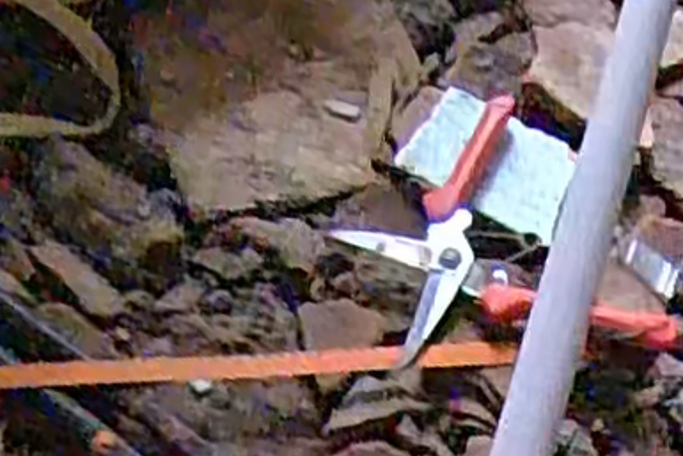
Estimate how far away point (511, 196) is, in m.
0.579
